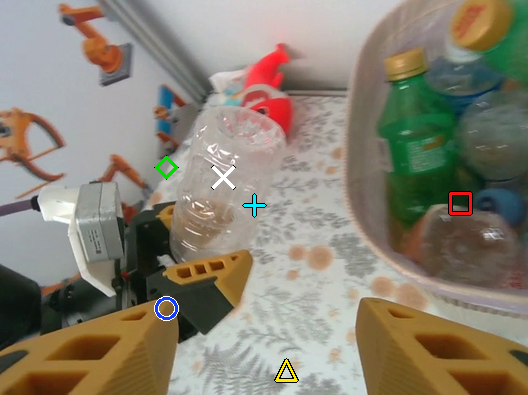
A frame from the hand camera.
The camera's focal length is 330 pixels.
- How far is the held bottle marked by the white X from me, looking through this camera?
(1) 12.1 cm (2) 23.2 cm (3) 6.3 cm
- (2) 23.2 cm
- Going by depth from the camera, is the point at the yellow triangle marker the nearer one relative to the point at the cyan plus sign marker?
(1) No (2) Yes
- (1) No
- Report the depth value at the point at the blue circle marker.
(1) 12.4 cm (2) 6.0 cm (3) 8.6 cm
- (3) 8.6 cm
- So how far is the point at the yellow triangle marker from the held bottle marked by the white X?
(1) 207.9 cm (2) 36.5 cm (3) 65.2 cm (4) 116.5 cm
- (2) 36.5 cm
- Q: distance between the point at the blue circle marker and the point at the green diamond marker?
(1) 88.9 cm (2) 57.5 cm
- (1) 88.9 cm
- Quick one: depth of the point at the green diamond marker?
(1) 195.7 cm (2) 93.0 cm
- (2) 93.0 cm
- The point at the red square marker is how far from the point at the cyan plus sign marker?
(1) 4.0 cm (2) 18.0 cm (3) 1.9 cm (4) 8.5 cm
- (2) 18.0 cm
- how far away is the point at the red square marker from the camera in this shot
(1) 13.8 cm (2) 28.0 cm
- (2) 28.0 cm
